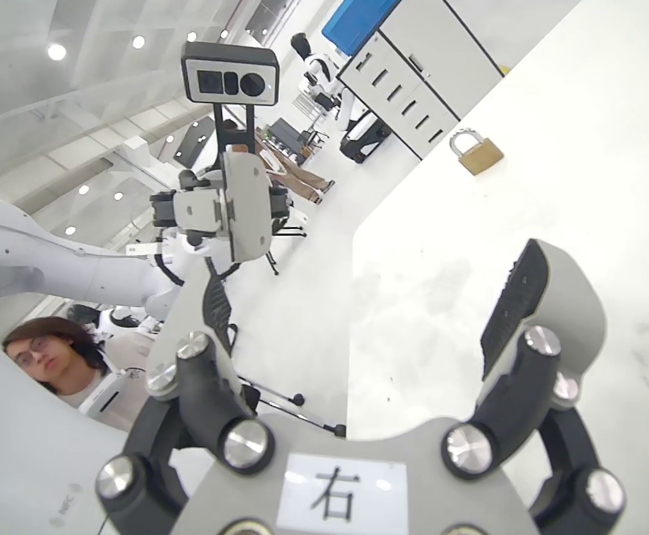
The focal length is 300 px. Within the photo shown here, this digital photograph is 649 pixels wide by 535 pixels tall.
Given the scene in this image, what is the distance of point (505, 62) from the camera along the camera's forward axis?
1.902 m

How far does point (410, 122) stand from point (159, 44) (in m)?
4.164

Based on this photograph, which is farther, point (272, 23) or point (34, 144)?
point (272, 23)

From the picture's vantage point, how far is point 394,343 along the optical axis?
324mm

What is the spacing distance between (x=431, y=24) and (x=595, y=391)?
2583 mm

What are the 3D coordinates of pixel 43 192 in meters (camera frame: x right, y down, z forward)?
(-3.433, -0.904, 3.650)

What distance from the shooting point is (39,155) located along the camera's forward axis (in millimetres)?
3707

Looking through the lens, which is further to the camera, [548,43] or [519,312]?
[548,43]

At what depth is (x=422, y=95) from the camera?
88.28 inches

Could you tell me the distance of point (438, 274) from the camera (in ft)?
1.060

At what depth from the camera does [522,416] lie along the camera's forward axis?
0.201 ft

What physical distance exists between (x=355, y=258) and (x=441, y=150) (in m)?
0.235

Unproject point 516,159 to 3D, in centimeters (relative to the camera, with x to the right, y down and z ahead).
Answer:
(21.4, -12.0, 31.0)

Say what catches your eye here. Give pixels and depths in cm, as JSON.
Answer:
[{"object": "padlock", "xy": [475, 152], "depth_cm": 34.3}]

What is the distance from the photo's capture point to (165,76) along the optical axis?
15.461 ft

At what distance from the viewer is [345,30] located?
207.5 cm

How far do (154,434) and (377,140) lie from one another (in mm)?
3946

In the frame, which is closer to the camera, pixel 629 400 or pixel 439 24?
pixel 629 400
